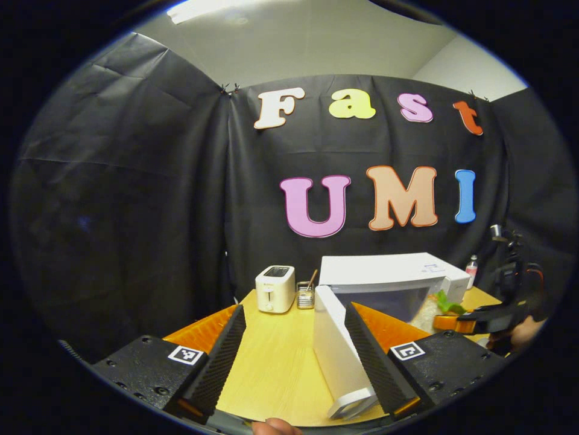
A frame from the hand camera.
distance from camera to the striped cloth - no striped cloth in view
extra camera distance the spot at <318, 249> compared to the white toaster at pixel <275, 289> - 7.8 inches
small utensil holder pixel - <304, 295>
